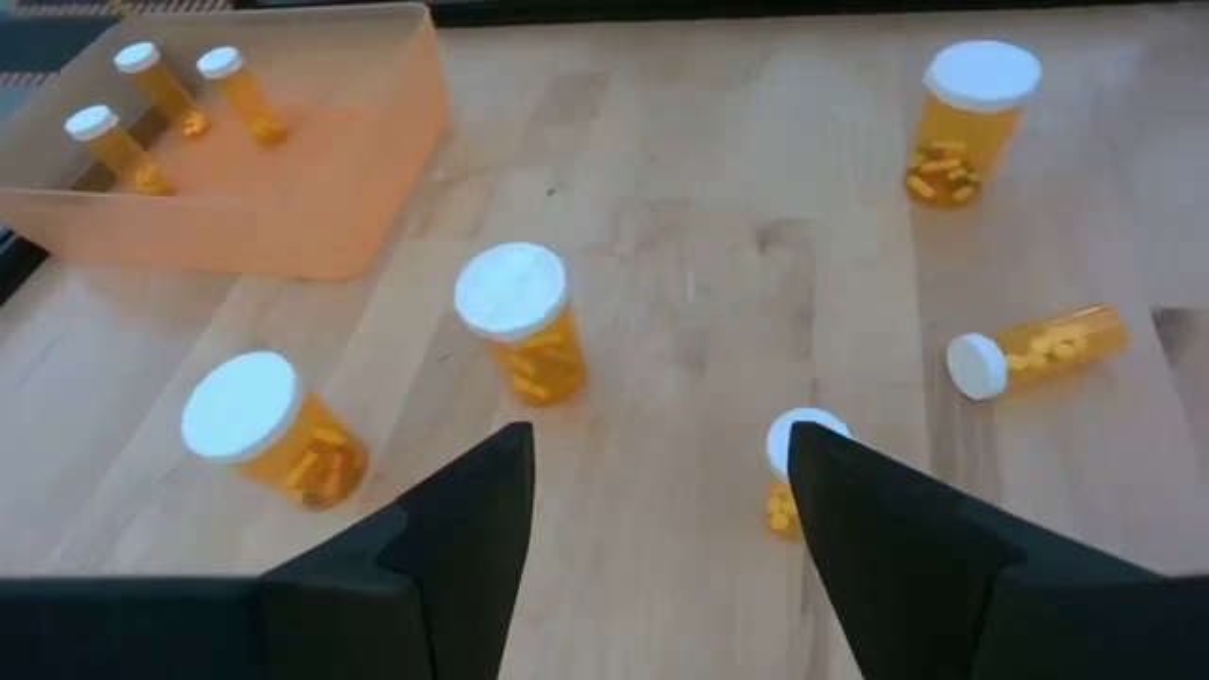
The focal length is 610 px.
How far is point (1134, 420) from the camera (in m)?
0.238
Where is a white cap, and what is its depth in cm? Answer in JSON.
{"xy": [985, 74], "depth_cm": 27.0}
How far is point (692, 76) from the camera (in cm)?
41.0
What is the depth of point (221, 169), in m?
0.429
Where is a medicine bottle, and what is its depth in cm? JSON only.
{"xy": [257, 425], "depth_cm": 22.0}
